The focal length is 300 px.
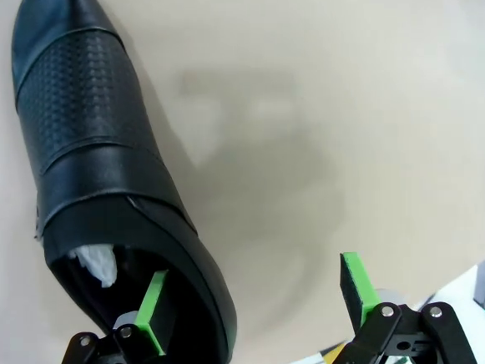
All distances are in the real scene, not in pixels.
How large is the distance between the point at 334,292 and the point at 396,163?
0.405ft

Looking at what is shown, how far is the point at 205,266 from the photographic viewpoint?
0.135 metres

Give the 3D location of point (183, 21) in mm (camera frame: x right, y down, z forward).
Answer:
(-40, -107, 181)

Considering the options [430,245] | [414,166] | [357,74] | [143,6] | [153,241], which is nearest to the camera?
[153,241]

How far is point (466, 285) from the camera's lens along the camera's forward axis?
0.447 meters

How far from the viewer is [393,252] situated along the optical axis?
0.814 feet

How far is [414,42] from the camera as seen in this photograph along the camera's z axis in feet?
0.685

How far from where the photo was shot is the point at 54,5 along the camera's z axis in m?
0.135

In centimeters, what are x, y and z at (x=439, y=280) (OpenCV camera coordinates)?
(21.6, 10.9, 27.1)

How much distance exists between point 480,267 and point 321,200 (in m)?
0.499

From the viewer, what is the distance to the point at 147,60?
0.183 m

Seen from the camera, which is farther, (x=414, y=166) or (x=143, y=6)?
(x=414, y=166)

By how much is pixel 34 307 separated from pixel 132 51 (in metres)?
0.226

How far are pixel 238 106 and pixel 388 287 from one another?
0.713 ft

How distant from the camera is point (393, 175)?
231mm

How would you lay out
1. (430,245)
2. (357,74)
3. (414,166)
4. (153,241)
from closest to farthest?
(153,241)
(357,74)
(414,166)
(430,245)

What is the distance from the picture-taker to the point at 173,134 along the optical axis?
196 millimetres

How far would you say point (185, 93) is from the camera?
19.2 cm

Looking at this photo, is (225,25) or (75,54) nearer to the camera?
(75,54)

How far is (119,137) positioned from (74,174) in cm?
2.6

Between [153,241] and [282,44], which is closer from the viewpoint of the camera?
[153,241]

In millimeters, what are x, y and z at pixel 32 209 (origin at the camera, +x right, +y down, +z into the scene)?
(-159, 20, 189)

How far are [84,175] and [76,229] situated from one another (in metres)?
0.023
